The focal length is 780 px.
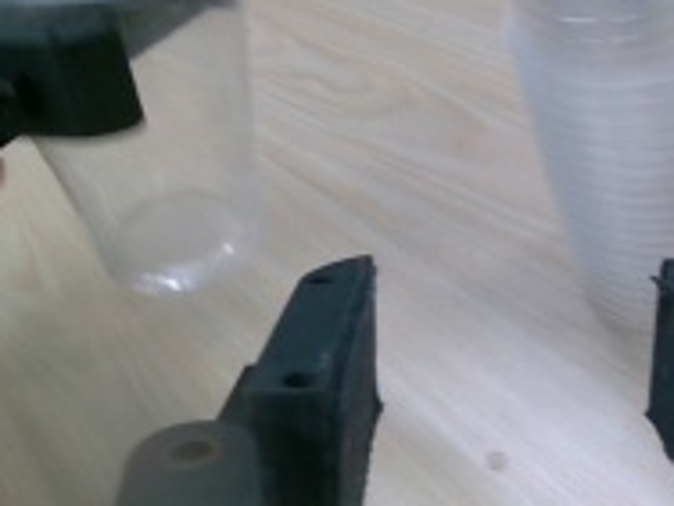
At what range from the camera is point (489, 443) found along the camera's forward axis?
225mm

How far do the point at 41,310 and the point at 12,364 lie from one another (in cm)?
3.0

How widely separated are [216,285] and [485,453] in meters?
0.151

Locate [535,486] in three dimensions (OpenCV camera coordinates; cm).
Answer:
(5.5, 6.5, 20.9)

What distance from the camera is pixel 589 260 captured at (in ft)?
0.743

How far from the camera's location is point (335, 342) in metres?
0.080

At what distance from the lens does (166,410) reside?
0.293 meters

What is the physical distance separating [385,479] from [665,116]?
13.1 centimetres

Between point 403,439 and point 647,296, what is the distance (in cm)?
8.6

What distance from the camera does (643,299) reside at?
21.9cm

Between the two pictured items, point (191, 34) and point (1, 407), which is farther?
point (1, 407)

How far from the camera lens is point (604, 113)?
0.593ft

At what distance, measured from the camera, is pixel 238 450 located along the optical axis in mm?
67

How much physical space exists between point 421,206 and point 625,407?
12.7 centimetres

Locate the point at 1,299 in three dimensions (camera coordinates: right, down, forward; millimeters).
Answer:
(-157, 23, 395)

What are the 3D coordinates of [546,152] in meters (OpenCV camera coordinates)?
(0.059, -0.028, 0.214)

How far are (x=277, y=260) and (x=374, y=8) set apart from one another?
19.5 cm

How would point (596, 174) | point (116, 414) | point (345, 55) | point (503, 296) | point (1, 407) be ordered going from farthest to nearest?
point (345, 55)
point (1, 407)
point (116, 414)
point (503, 296)
point (596, 174)

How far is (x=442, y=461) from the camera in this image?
0.228 meters

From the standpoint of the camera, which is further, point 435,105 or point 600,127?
point 435,105

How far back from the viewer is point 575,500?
0.201m

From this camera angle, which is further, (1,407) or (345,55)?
(345,55)

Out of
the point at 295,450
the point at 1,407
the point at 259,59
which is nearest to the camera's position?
the point at 295,450
